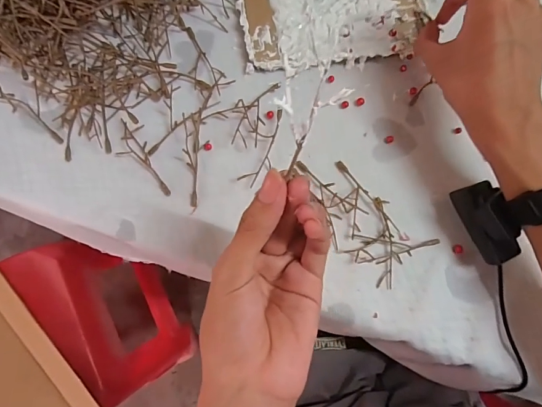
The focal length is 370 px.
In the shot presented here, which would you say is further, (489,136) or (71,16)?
(71,16)

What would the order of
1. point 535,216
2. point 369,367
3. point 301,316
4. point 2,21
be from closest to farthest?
point 301,316
point 535,216
point 2,21
point 369,367

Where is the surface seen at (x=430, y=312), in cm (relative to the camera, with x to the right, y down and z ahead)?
(14.6, 10.0, 33.7)

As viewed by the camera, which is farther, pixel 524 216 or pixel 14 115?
pixel 14 115

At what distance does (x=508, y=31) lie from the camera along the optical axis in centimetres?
26.4

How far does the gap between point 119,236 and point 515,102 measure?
0.342 metres

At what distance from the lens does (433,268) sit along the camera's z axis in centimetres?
34.5

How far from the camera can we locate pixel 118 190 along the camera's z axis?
0.335 m

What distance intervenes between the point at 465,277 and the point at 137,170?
0.323 metres

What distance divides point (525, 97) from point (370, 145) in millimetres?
128

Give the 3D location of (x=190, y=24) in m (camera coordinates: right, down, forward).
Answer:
(-0.082, -0.181, 0.369)

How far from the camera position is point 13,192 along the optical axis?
12.88 inches

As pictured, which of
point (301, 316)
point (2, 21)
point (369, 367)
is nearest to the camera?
point (301, 316)

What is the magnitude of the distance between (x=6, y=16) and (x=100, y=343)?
0.498 meters

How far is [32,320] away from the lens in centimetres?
55.1

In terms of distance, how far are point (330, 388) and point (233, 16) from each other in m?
0.444

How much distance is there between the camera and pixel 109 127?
34.2 centimetres

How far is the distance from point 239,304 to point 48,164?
0.248m

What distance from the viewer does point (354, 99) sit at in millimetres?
367

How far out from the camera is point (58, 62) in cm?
34.1

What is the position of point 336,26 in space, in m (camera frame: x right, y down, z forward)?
(0.068, -0.183, 0.378)

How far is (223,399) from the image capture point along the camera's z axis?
7.64 inches
